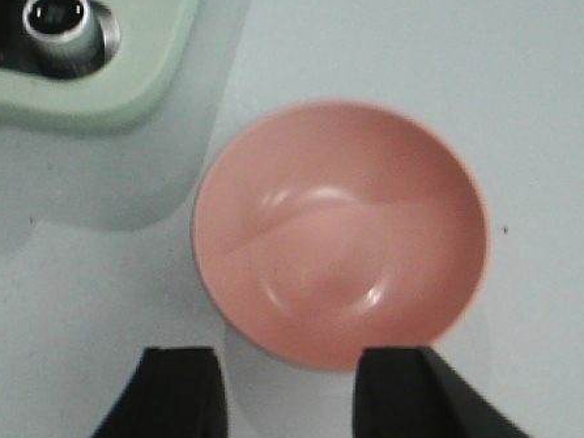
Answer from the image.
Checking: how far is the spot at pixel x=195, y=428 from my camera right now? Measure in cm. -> 8.6 cm
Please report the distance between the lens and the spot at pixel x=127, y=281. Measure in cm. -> 33.9 cm
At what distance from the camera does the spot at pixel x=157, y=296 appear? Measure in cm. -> 33.7 cm
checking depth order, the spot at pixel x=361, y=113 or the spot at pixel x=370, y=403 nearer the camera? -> The spot at pixel x=370, y=403
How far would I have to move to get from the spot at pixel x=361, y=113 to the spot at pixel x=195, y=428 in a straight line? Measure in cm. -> 25.6 cm
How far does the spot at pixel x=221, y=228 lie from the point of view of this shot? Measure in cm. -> 29.8 cm
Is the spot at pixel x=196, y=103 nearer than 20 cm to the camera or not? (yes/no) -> No
